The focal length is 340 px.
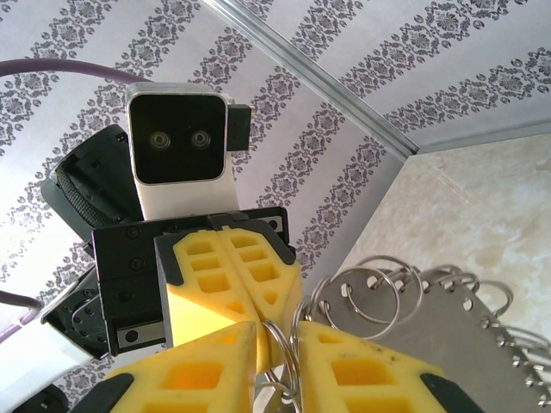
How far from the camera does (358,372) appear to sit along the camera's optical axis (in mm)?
72

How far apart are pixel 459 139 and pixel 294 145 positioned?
1.130 feet

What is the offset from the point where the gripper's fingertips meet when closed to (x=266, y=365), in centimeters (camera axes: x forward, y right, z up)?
(0.7, -0.3, -1.1)

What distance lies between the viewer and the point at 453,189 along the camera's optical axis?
1.903 feet

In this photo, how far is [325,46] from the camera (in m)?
0.68

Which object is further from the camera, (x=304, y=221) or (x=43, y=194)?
(x=304, y=221)

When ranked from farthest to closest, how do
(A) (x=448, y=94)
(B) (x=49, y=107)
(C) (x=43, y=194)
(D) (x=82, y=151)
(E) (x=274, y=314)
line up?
(B) (x=49, y=107)
(A) (x=448, y=94)
(C) (x=43, y=194)
(D) (x=82, y=151)
(E) (x=274, y=314)

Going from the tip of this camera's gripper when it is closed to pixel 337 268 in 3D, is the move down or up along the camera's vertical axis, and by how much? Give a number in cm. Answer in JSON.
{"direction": "down", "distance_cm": 10.7}

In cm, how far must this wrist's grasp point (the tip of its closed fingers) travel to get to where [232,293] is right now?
2.7

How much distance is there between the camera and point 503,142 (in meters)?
0.54

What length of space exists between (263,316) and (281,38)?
75.6 centimetres

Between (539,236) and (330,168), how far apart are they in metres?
0.47

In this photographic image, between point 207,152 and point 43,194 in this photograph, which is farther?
point 43,194

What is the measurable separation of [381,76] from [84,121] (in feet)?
1.98

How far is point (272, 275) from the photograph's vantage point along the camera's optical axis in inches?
5.15

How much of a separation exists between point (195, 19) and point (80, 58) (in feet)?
0.82

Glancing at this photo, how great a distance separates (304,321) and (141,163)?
108 mm

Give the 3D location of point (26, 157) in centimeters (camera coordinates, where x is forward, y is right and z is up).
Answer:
(66.7, -49.7, 10.6)

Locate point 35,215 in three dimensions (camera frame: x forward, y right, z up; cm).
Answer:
(67.8, -48.5, -1.1)

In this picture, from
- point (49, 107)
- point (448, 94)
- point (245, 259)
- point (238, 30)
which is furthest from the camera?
point (238, 30)

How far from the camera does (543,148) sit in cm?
46.1

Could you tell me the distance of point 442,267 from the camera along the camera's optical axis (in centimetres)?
49.7

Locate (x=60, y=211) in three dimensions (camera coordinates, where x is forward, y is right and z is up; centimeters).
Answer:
(23.0, -14.7, -0.1)

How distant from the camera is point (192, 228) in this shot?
0.16 meters

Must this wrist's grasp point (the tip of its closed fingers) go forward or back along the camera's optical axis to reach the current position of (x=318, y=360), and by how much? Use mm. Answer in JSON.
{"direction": "back", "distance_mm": 24}

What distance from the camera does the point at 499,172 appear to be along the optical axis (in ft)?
1.67

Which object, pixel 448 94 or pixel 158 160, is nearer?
pixel 158 160
